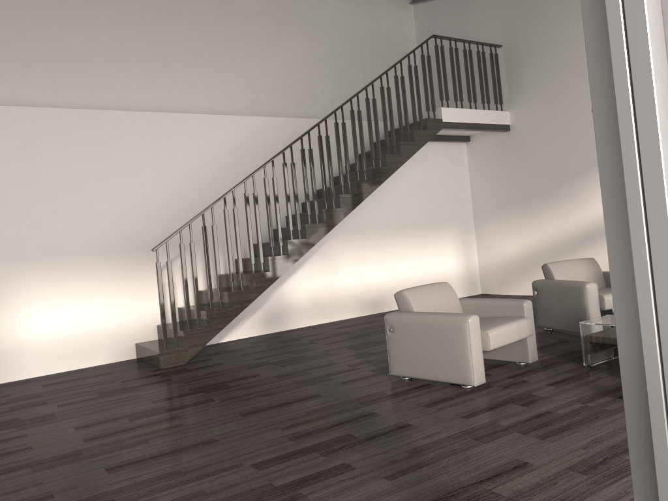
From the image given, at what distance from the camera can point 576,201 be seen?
8502 mm

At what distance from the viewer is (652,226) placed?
3.43 feet

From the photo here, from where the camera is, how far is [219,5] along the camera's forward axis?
8940 mm

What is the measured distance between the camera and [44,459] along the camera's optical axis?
3567mm

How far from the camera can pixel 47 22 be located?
758 centimetres

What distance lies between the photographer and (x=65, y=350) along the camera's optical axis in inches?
257

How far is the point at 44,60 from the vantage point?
7530mm

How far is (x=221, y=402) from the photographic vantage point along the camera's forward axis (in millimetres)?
4507

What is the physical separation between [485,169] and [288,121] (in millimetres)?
3667

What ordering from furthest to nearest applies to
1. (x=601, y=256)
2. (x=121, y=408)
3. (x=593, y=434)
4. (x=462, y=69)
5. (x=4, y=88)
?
(x=462, y=69) → (x=601, y=256) → (x=4, y=88) → (x=121, y=408) → (x=593, y=434)

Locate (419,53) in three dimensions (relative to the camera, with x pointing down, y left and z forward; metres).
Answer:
(-3.34, -1.64, 11.07)

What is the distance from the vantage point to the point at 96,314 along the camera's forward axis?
22.1 ft

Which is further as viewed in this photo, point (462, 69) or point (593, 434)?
point (462, 69)

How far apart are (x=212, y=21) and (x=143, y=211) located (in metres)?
3.48

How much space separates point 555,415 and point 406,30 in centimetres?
898

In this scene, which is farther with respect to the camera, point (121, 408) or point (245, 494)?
point (121, 408)

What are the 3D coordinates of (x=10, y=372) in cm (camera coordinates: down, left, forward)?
(155, 347, 621)

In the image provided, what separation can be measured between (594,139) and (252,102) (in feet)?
16.8

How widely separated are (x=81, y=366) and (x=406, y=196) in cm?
536

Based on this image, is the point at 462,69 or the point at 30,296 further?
the point at 462,69

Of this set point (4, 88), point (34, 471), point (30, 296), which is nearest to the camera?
point (34, 471)

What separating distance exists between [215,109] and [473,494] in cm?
731

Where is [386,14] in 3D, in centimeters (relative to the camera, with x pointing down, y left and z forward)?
(-397, -98, 1076)
